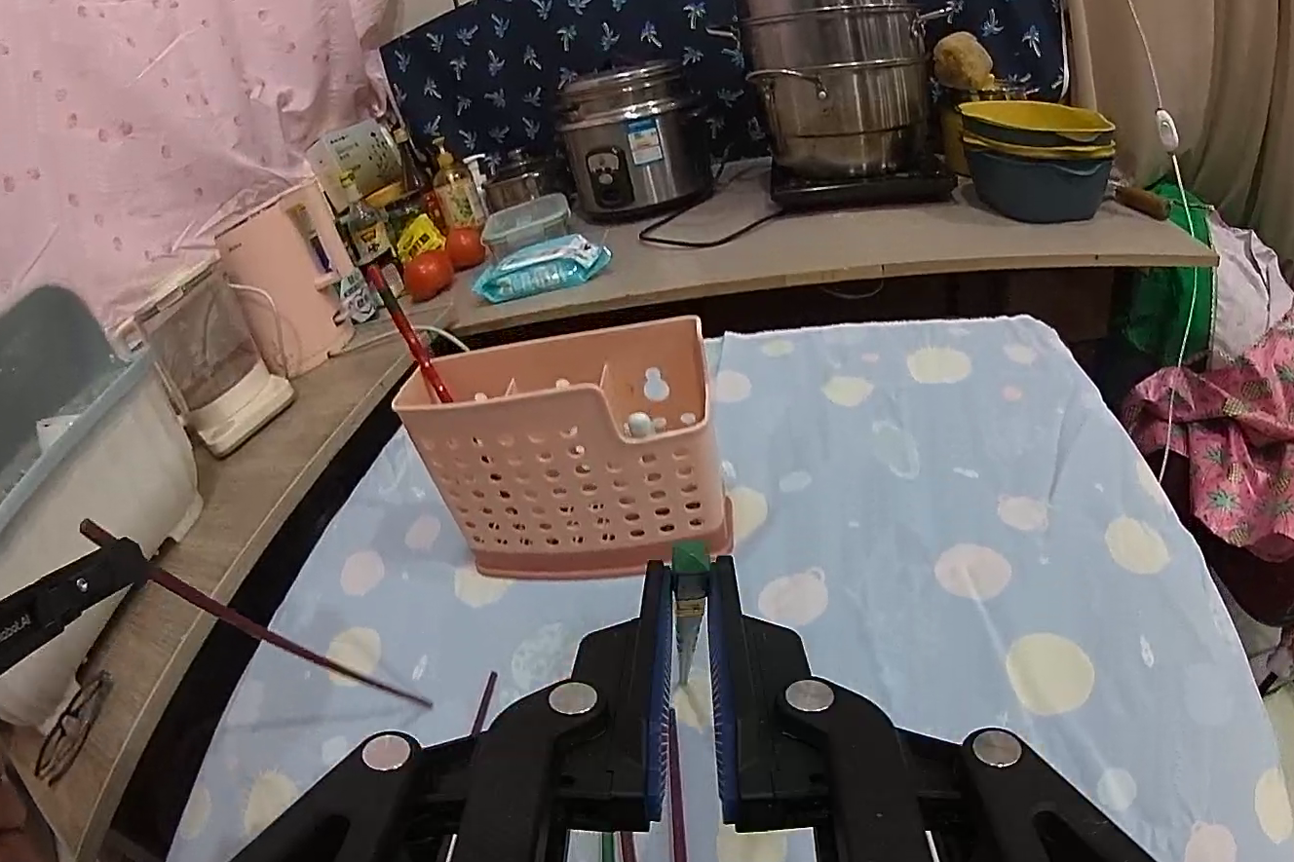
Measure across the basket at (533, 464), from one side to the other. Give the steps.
Real span ≈ 15.8 cm
Edge pixels: (542, 338), (581, 578)
Span in the image = sqrt((581 - 542)^2 + (578 - 338)^2) = 243 px
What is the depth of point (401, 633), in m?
0.374
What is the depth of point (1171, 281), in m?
0.680
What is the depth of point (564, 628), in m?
0.360
